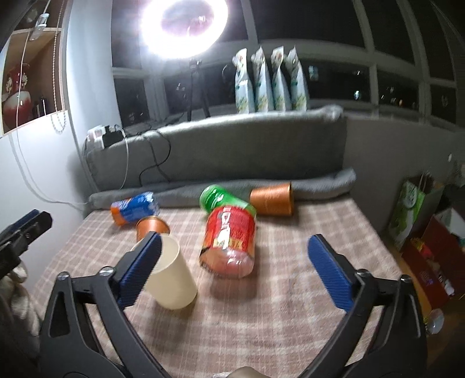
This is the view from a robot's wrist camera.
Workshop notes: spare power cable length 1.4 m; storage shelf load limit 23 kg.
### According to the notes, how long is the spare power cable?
1.4 m

### Check whether the object seen at 230,241 measures more than 0.1 m from side to side. True or false?
false

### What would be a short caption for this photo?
Robot grippers facing cans and cups on a table

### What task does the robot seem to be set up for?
Picking up or sorting tabletop items

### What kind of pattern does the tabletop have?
Wood-grain strips

### Give me the range from the camera to the object seen at 230,241. Roughly is fine. Use a full sentence.
The object seen at 230,241 has a depth from the camera of 0.23 m.

